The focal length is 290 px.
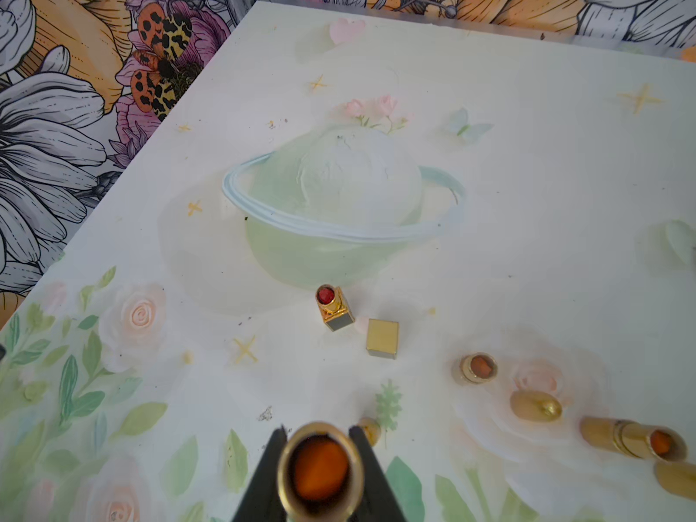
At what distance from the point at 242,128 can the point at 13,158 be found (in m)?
0.284

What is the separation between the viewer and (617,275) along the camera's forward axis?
25.8 cm

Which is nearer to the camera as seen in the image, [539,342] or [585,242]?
[539,342]

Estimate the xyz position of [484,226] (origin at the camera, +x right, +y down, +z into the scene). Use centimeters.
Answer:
(12.4, -2.9, 28.8)

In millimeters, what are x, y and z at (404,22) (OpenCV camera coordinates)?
(71, -291, 406)

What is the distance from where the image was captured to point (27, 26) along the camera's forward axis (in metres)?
0.302

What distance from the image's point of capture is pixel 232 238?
324 millimetres

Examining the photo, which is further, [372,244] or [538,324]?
[372,244]

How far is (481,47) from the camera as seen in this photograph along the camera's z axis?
0.370 m

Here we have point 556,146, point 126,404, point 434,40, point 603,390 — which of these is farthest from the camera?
point 434,40

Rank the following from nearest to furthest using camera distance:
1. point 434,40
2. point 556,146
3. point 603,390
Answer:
point 603,390, point 556,146, point 434,40

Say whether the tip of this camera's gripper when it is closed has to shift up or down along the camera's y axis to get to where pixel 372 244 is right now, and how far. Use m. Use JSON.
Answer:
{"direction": "up", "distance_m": 0.069}

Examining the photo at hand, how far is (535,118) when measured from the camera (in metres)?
0.323

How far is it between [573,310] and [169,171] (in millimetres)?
465

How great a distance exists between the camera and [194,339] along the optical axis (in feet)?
0.936

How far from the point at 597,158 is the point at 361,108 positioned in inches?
9.35

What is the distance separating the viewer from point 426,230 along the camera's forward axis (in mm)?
295

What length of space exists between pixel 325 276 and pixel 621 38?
40.8 cm

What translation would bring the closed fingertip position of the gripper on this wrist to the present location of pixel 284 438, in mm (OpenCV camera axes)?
(-9, -5, -9)

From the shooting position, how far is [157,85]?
1.467 ft

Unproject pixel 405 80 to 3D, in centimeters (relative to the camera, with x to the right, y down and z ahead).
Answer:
(6.6, -20.2, 37.0)

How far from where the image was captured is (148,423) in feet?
0.855

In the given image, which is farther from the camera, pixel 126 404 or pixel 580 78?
pixel 580 78

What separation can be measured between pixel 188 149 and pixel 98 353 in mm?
263

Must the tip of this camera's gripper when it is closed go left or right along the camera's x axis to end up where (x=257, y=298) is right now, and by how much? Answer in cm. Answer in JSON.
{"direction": "left", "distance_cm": 8.5}

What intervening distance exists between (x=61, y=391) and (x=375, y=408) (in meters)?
0.342

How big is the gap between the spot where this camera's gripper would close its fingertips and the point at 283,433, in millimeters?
12
